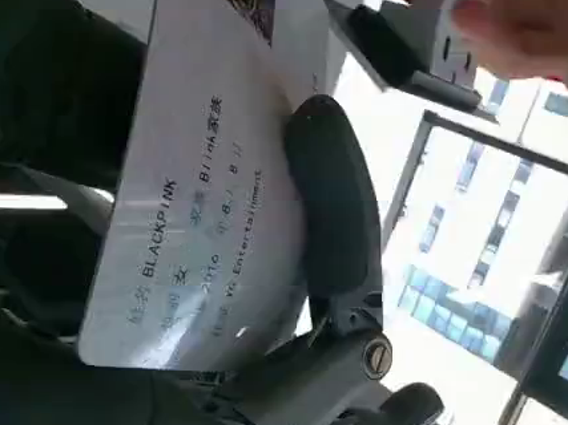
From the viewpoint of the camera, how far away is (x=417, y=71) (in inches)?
44.29

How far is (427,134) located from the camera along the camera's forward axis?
3.835m

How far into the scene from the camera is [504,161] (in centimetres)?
347.6

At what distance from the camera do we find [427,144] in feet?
12.567

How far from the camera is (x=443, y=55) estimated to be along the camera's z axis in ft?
3.881

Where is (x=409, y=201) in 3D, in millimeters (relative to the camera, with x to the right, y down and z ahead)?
(862, -75, 3890)

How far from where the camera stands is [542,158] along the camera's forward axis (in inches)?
130.09

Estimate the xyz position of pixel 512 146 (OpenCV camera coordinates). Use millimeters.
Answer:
(1409, -405, 3442)

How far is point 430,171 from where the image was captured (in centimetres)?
379.2

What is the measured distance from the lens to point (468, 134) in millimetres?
3623

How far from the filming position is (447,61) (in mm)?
1199
